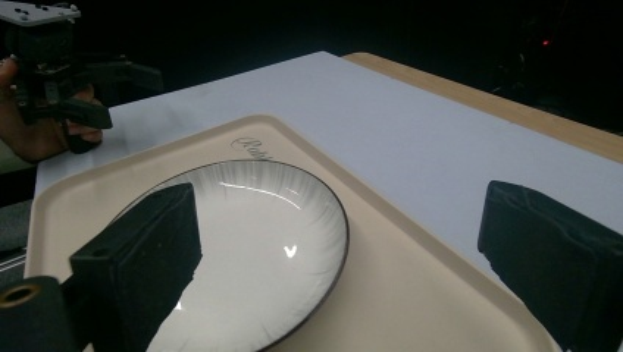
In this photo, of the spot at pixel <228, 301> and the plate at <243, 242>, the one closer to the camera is the spot at pixel <228, 301>.
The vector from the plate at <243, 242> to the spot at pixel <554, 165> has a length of 30.9 centimeters.
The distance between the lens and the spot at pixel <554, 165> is 31.4 centimeters.
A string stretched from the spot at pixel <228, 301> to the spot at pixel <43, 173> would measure 31.0 centimeters.
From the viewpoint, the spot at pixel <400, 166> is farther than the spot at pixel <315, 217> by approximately 5.6 centimeters.
